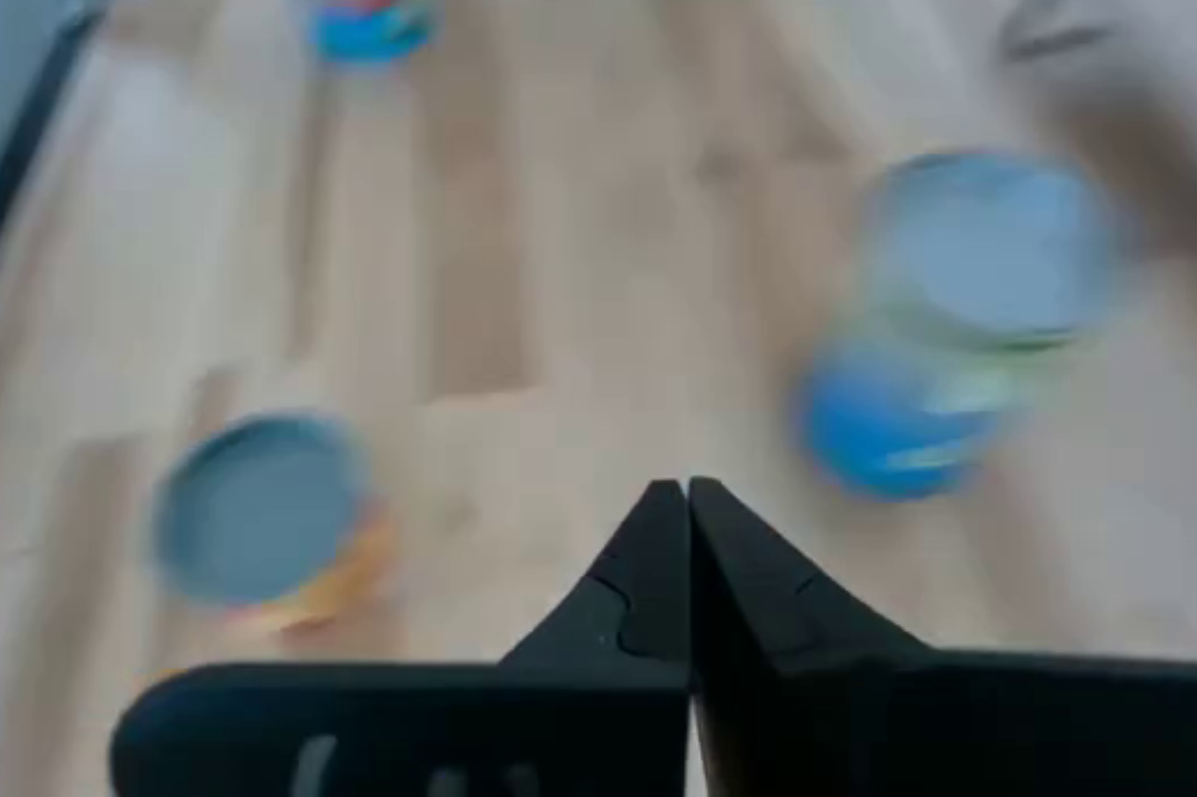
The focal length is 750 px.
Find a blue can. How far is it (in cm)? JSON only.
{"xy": [989, 237], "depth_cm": 20.1}
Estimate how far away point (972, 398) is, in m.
0.210
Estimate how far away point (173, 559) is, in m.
0.215
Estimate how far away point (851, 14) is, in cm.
44.0
